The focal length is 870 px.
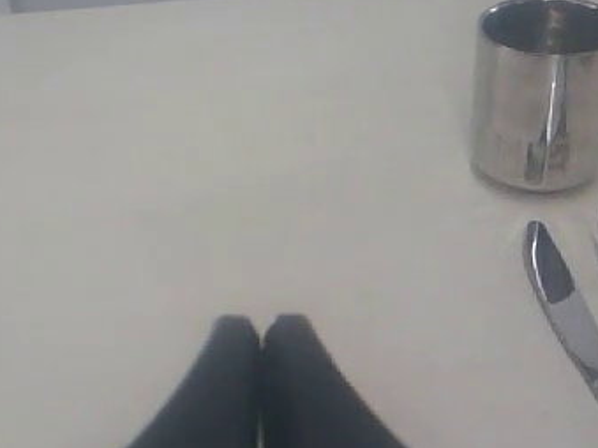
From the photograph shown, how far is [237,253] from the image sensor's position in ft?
1.401

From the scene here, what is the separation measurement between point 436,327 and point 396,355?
0.080 ft

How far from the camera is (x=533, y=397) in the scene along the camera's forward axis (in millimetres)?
344

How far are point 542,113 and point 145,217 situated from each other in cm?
20.6

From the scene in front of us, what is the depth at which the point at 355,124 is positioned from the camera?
1.688 ft

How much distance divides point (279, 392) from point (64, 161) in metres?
0.437

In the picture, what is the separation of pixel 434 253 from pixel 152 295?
0.135m

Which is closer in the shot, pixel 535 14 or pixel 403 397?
pixel 403 397

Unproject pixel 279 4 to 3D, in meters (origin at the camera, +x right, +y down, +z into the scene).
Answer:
(-0.015, -0.171, 0.664)

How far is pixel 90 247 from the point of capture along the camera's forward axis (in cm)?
43.9

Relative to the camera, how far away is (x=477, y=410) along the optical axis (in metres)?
0.342

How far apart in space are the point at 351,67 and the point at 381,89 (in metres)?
0.035

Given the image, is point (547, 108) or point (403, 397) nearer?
point (403, 397)

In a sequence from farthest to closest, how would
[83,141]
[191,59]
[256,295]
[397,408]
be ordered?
1. [191,59]
2. [83,141]
3. [256,295]
4. [397,408]

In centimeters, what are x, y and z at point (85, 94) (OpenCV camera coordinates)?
(-14.2, -8.6, 56.9)

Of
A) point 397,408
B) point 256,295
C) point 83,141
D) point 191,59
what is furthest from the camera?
point 191,59

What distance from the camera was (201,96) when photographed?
556mm

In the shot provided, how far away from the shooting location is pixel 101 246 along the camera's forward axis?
17.27 inches

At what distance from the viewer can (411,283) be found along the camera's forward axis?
0.401 metres

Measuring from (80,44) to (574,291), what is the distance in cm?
40.8

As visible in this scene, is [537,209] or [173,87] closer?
[537,209]

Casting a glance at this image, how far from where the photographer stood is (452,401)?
346mm

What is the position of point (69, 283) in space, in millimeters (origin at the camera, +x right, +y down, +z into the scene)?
(-111, 28, 418)
